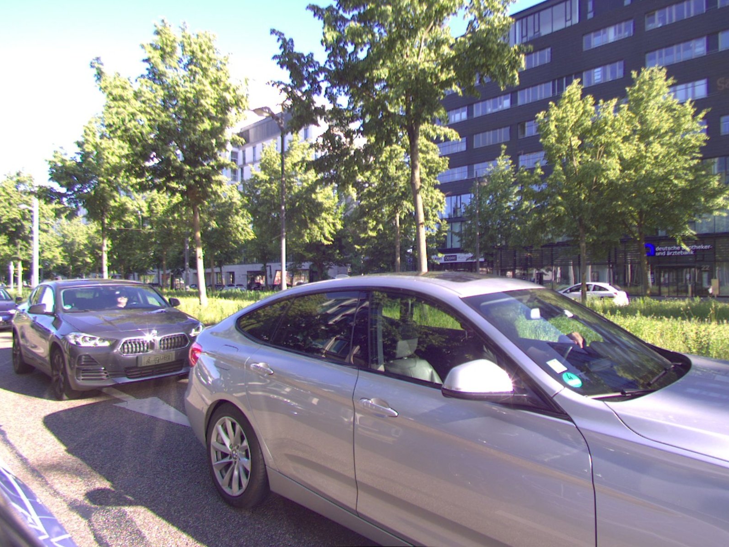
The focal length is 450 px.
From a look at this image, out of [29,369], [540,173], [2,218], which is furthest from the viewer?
[2,218]

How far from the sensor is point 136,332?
234 inches

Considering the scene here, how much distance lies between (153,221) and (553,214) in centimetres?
3674

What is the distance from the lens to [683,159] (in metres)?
24.2

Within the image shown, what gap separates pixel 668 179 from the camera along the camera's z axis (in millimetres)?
23998

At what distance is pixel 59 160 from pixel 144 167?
9.13 metres

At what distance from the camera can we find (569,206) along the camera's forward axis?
707 inches

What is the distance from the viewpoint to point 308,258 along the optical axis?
43.7m

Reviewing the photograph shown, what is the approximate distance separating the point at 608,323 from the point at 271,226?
30.0 metres

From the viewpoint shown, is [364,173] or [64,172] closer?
[364,173]

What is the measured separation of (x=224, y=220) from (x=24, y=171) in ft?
54.4

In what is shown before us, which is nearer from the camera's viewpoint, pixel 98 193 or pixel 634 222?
pixel 98 193

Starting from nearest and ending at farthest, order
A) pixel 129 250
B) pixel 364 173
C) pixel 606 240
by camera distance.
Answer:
pixel 364 173
pixel 606 240
pixel 129 250

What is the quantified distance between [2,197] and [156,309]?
38808mm

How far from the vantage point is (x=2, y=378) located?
746 centimetres

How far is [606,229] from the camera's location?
1021 inches

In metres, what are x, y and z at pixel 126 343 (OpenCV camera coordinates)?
(-2.97, 0.85, 5.81)

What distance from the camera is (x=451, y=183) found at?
5174 cm

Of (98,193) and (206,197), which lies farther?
(98,193)

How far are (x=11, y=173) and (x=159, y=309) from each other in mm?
40123

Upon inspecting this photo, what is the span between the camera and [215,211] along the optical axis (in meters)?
39.6

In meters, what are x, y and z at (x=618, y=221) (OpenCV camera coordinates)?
(16.40, -3.28, 28.63)

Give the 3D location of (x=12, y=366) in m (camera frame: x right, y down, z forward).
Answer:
(-5.96, 1.53, 7.98)
